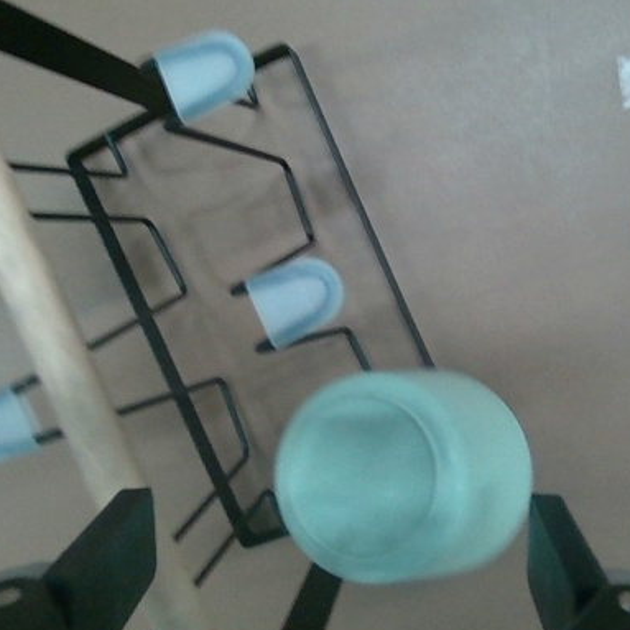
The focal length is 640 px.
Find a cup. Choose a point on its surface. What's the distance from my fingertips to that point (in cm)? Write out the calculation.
Where the fingertips would meet: at (347, 507), depth ≈ 16.4 cm
Cup: at (402, 479), depth ≈ 19.8 cm
Forward = object depth − fingertip depth = 19.8 − 16.4 = 3.4 cm
Right of the fingertips ≈ 1.5 cm
Down from the fingertips ≈ 0.4 cm
Total distance = √(forward² + right² + down²) = √(3.4² + 1.5² + 0.4²) = 3.7 cm
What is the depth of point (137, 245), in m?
0.338
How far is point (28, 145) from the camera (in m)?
0.343
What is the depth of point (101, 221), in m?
0.328
